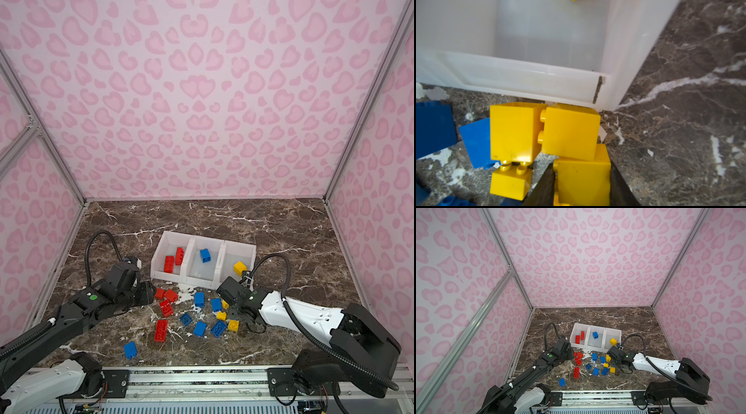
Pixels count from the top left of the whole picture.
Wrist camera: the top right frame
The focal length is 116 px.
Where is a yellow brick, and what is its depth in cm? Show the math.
Position in the image: (582, 174)
Edges: (557, 174), (610, 174)
Size in the image = 610 - 557 = 53 px
Physical size ≈ 3.7 cm
Depth = focal length × physical size / size in the image = 116 × 3.7 / 53 = 8.1 cm
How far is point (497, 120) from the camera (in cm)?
8.3
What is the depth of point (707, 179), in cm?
11.3
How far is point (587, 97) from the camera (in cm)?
7.5
